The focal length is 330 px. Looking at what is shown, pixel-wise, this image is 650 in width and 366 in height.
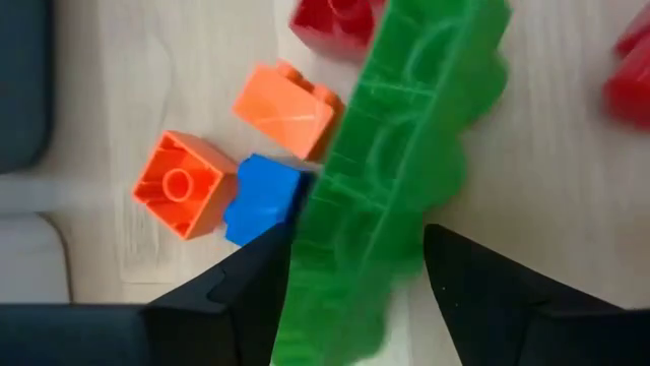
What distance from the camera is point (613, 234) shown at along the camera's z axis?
0.114m

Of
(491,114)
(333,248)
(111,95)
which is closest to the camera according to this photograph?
(333,248)

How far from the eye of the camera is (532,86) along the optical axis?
0.120 metres

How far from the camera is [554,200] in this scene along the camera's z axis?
11.9 centimetres

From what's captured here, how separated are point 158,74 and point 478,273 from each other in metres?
0.162

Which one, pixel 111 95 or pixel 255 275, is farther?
pixel 111 95

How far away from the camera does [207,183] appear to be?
133mm

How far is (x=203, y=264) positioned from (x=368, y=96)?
11.2cm

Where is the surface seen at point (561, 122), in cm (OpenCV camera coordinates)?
(8.4, -2.3, 11.8)

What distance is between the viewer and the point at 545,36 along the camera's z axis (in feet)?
0.387

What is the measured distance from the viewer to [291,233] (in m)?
0.105

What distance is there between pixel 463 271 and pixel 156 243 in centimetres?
14.4

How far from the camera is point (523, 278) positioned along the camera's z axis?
0.221 ft

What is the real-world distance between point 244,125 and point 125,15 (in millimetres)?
88

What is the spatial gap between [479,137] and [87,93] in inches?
7.55

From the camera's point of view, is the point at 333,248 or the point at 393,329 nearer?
the point at 333,248

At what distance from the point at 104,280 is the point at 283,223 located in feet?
0.405

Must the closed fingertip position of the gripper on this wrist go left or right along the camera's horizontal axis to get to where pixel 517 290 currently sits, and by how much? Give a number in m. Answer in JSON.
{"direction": "right", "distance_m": 0.026}

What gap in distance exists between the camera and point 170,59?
157 millimetres

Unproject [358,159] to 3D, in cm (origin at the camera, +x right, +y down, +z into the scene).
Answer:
(0.9, -0.8, 10.2)

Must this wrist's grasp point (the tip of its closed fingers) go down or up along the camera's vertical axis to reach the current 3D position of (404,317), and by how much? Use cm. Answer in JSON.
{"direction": "down", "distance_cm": 3.4}

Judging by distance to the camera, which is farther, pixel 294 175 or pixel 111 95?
pixel 111 95

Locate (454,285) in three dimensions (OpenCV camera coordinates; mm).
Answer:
(33, 26, 86)

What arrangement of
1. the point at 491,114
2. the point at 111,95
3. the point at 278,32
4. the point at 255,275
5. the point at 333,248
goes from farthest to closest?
1. the point at 111,95
2. the point at 278,32
3. the point at 491,114
4. the point at 333,248
5. the point at 255,275

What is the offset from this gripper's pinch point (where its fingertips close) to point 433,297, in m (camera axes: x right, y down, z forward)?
(0.032, 0.025, 0.020)

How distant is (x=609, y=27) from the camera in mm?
113

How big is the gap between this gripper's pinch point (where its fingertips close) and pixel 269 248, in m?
0.034
